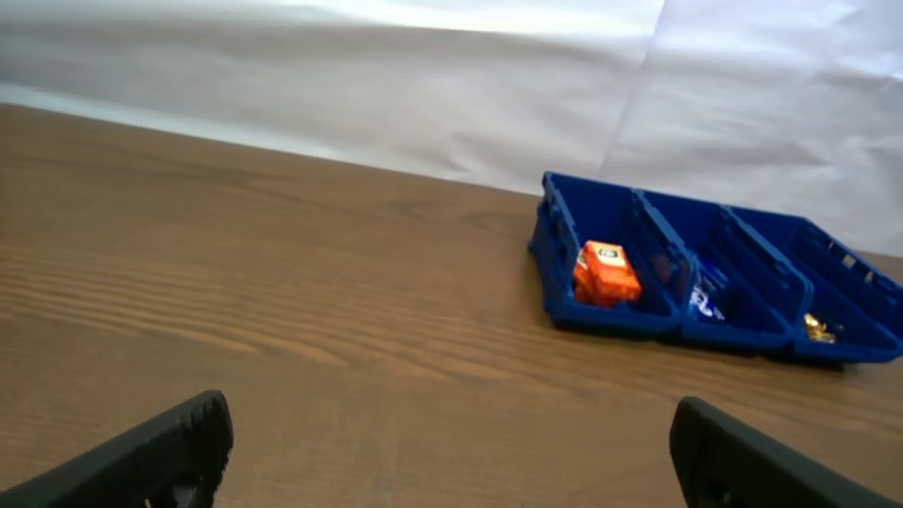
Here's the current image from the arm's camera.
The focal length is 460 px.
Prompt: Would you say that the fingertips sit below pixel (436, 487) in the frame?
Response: no

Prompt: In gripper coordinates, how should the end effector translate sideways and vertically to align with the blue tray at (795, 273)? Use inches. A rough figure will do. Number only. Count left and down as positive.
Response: [-11, 4]

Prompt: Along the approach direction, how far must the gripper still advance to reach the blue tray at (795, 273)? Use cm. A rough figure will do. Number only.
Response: 28

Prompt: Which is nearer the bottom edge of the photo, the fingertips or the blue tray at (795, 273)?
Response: the fingertips

